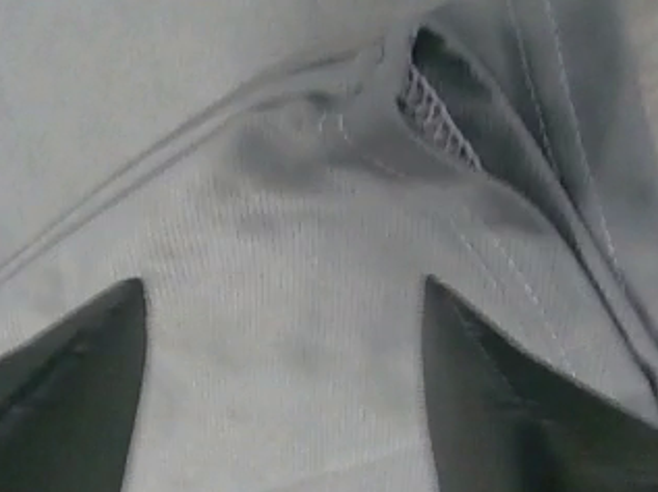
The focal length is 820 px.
In this image, the depth of the point at [617, 461] is roughly 7.2 cm.
From the viewpoint of this photo, the point at [557, 123] is 16.2 cm away.
The distance of the point at [576, 360] from the point at [81, 17] is about 13.3 cm.
Looking through the camera, the point at [81, 17] is about 17.3 cm away.
